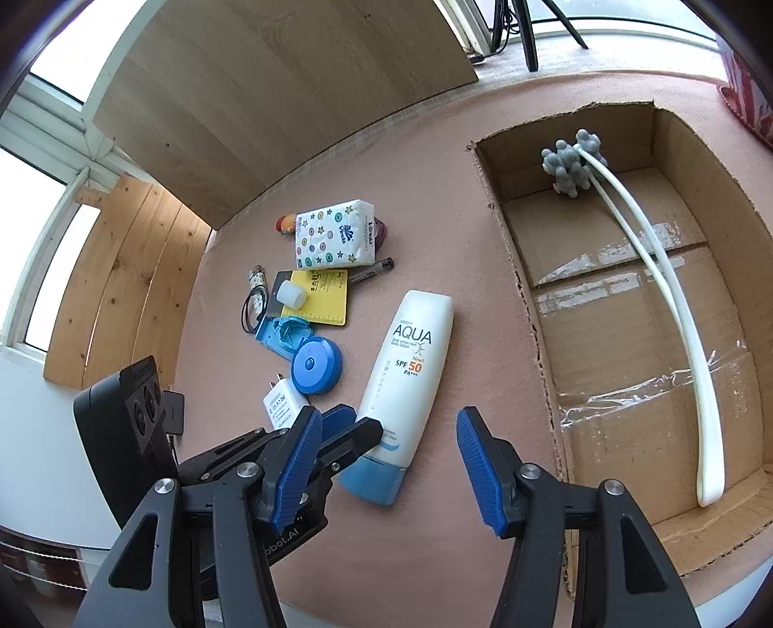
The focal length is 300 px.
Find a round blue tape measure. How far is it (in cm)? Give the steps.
Location: (318, 363)
Edges: (316, 336), (316, 393)
Size in the image = 393 - 336 = 57 px
True size: about 4.8 cm
Distance = focal length * true size / size in the image = 300 * 4.8 / 57 = 25.3 cm
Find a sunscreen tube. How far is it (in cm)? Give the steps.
Location: (406, 374)
Edges: (367, 384), (431, 406)
Size in the image = sqrt((431 - 367)^2 + (406 - 384)^2) = 68 px
True size: about 4.3 cm
Distance = focal length * true size / size in the image = 300 * 4.3 / 68 = 19.0 cm
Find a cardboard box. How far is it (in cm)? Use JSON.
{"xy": [621, 395], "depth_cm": 12.9}
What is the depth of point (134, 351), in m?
0.38
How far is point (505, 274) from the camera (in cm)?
19.3
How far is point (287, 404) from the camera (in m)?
0.23
